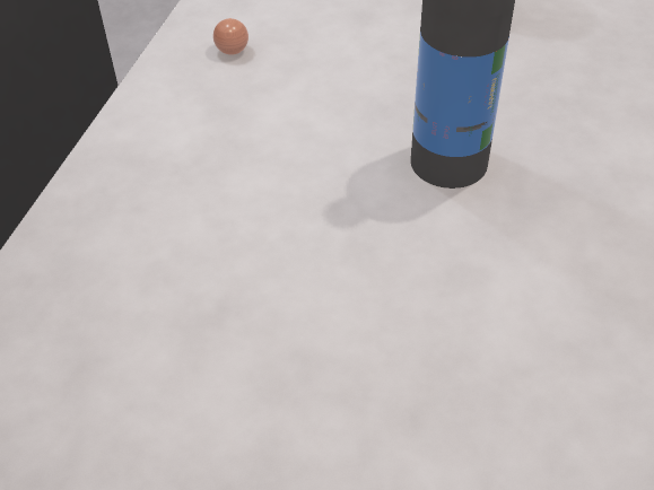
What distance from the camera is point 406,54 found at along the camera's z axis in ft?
3.17

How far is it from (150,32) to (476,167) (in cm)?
185.6

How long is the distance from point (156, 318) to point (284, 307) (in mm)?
107

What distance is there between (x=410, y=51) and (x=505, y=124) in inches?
6.25

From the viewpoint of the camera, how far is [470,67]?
713mm

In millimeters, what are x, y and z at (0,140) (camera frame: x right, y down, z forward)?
(-438, -140, 1149)

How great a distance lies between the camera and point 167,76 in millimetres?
944

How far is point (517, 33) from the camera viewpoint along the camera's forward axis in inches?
38.98

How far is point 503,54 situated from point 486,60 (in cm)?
2.2

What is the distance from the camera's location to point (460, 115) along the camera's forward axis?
751 millimetres

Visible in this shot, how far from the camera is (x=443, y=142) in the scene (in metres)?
0.78

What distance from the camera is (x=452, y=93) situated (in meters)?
0.73

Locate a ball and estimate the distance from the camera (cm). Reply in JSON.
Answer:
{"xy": [230, 36], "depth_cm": 94.0}

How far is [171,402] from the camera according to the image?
660mm

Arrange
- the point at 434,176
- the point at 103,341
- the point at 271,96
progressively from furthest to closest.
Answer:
the point at 271,96 → the point at 434,176 → the point at 103,341

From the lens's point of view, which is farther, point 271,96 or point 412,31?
point 412,31

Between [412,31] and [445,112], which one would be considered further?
[412,31]

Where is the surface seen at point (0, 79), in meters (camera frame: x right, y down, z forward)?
(-0.429, -0.217, 1.124)
